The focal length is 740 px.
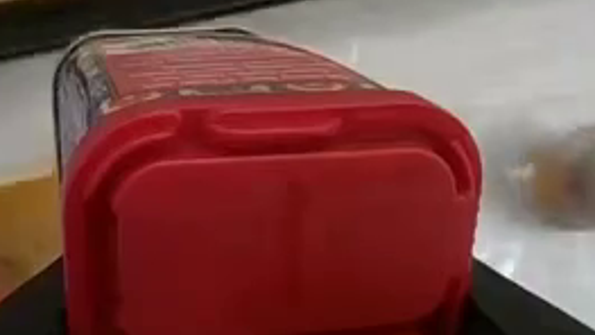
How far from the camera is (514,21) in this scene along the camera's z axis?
12.86 inches

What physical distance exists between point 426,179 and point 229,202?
0.82 inches

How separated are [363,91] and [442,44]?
24.5 centimetres

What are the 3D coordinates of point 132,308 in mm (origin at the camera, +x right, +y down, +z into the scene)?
(-17, 14, 72)

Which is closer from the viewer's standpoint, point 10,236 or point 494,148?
point 10,236

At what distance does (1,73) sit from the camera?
0.281 meters

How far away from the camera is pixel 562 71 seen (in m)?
0.329

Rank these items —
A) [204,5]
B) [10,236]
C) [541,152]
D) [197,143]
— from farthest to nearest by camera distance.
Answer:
[541,152]
[204,5]
[10,236]
[197,143]

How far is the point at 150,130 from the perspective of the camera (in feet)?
0.233

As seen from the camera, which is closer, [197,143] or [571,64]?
[197,143]

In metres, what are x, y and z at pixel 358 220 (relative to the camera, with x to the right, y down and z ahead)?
(0.006, 0.005, 0.078)

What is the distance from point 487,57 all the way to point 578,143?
51mm

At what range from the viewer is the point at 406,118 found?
7.8 cm

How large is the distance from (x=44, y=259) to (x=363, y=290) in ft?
0.718

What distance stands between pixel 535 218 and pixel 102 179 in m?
0.275

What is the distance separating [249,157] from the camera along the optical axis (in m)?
0.073

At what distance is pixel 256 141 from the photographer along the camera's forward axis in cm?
7.4

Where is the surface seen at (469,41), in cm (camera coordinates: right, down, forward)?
(7.0, -5.3, 32.2)

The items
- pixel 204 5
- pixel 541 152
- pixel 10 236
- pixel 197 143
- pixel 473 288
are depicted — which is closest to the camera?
pixel 197 143

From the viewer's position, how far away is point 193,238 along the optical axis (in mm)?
73

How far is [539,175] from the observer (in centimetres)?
31.5

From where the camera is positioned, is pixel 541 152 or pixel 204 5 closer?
pixel 204 5
